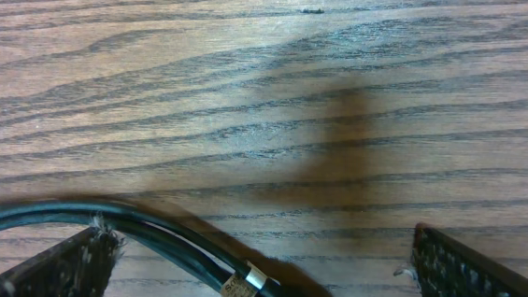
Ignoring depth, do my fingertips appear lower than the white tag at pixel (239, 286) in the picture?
No.
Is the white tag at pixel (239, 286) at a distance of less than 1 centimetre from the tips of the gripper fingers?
No.
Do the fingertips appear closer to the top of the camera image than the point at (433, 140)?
No.
